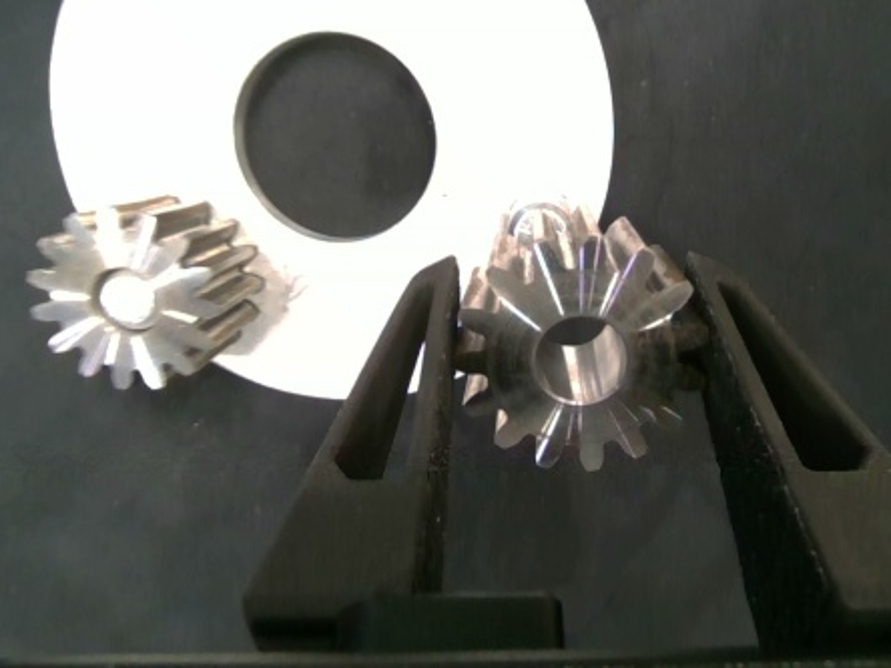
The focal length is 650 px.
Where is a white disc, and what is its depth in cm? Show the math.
Pixel: (177, 15)
Edges: (63, 172), (609, 172)
Apparent size = 609 - 63 = 546 px
Real size ~ 13.6 cm
Distance from the camera = focal length * real size / apparent size = 650 * 13.6 / 546 = 16.2 cm
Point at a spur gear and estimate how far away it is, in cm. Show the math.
Pixel: (151, 287)
Edges: (129, 203), (164, 382)
Apparent size = sqrt((164 - 129)**2 + (382 - 203)**2) = 182 px
Real size ~ 4.1 cm
Distance from the camera = focal length * real size / apparent size = 650 * 4.1 / 182 = 14.6 cm
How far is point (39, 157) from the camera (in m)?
0.169
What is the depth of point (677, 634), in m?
0.208
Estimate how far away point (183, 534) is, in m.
0.199
